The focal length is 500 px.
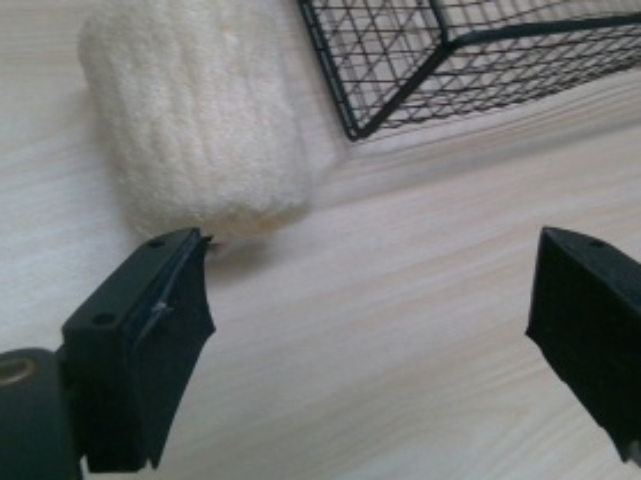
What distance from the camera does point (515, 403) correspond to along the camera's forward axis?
0.716 ft

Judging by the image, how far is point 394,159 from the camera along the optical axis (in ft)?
0.748

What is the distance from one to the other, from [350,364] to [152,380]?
13.2 centimetres

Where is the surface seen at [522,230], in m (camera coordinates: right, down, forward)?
(0.099, -0.005, 0.243)

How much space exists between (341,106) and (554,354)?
154mm

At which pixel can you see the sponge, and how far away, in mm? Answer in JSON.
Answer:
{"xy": [196, 95], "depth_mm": 140}

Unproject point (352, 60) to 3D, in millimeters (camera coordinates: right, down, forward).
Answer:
(15, -85, 234)

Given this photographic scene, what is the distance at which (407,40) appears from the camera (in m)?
0.251

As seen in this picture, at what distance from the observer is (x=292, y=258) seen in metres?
0.200

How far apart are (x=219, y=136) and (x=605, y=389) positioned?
10.9 centimetres

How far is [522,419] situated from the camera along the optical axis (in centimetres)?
21.7

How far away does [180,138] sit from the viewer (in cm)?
13.8

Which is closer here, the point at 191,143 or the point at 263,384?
the point at 191,143

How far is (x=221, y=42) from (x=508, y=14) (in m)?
0.206

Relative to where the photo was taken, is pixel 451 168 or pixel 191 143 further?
pixel 451 168

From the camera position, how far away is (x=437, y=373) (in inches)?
8.24

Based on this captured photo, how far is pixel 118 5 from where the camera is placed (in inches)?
5.59

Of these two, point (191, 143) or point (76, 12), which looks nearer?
point (191, 143)
